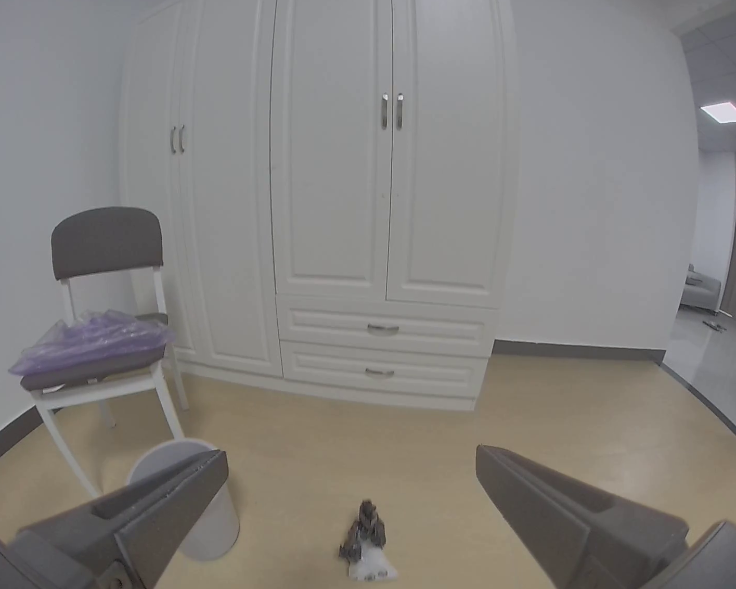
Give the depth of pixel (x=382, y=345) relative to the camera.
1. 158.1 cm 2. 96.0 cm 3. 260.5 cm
2
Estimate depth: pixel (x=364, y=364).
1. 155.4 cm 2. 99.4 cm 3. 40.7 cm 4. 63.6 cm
2
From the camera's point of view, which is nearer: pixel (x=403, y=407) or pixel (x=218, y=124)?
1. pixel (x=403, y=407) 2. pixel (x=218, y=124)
2
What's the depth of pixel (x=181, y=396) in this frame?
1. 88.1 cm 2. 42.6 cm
1
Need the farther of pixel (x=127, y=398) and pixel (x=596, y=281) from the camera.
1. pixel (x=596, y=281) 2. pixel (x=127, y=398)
1
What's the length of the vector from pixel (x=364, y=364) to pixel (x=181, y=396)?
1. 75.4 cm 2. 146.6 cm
1
